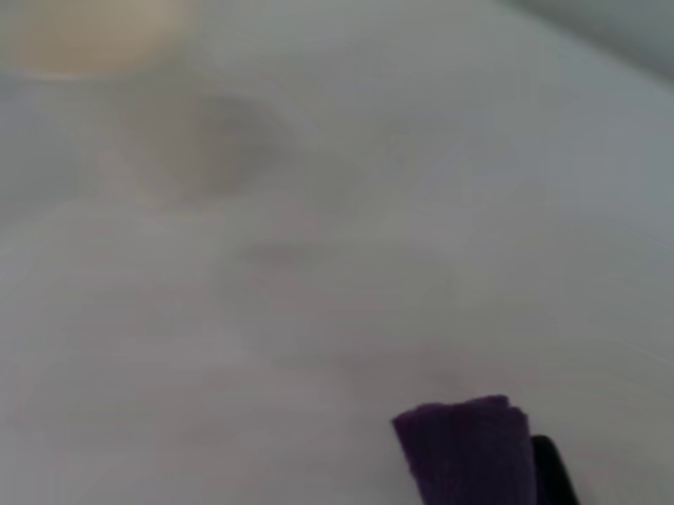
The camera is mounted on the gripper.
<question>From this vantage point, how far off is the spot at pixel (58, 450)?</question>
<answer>26.3 centimeters</answer>
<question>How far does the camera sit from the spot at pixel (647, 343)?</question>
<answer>27.8 centimeters</answer>
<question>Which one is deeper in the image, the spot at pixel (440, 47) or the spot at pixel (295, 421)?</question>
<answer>The spot at pixel (440, 47)</answer>
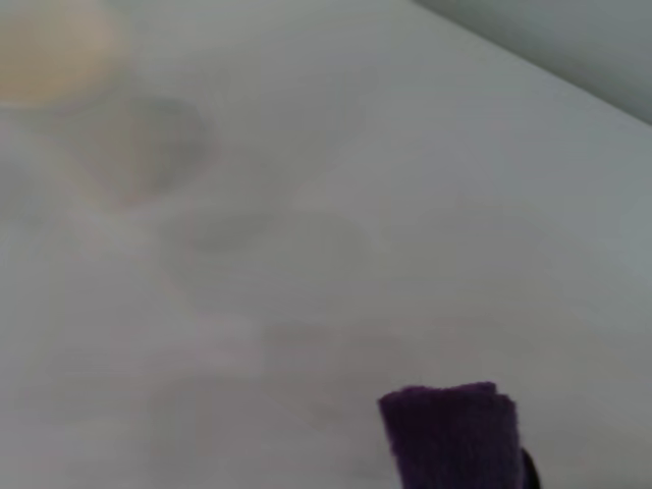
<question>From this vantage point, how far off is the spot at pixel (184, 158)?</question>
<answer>37.7 centimeters</answer>
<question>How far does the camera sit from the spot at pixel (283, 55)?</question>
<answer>42.9 centimeters</answer>
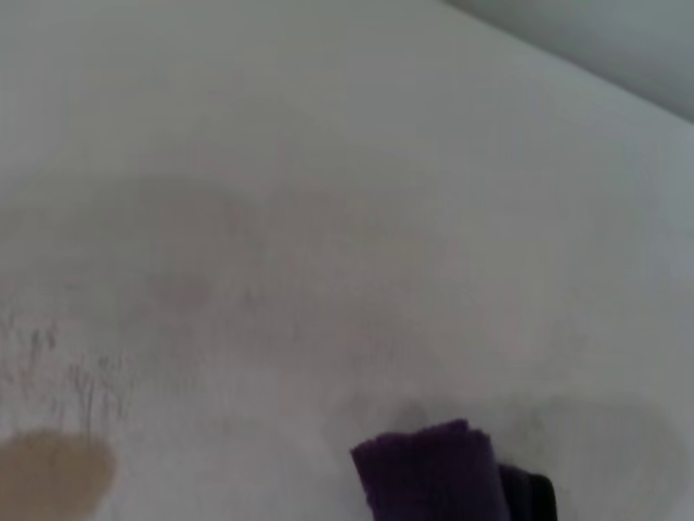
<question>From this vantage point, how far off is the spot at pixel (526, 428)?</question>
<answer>28.5 centimeters</answer>
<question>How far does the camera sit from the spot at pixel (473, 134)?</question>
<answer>34.9 centimeters</answer>
